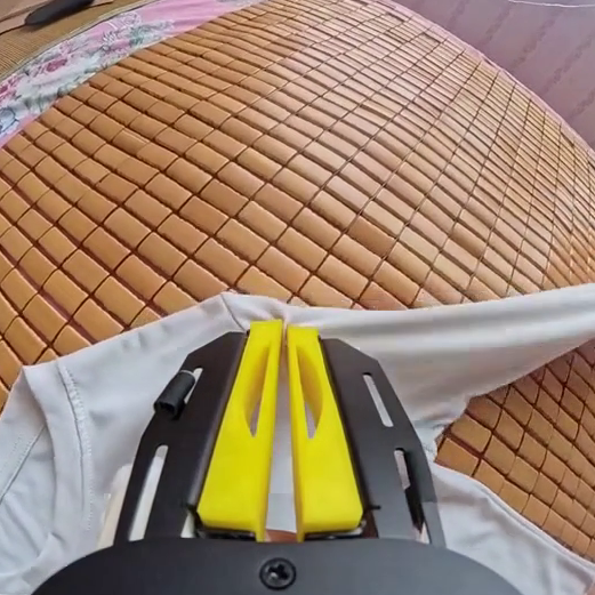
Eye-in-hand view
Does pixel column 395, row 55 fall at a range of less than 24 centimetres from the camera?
No.
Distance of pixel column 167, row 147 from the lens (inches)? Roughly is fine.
About 11 inches from the camera.
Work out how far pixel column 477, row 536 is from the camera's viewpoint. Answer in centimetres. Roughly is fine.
It's roughly 19 centimetres from the lens.
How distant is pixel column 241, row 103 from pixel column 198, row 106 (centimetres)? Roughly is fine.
5 centimetres
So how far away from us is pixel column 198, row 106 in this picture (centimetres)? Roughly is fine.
I'd say 29 centimetres.
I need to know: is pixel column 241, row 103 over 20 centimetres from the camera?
Yes.
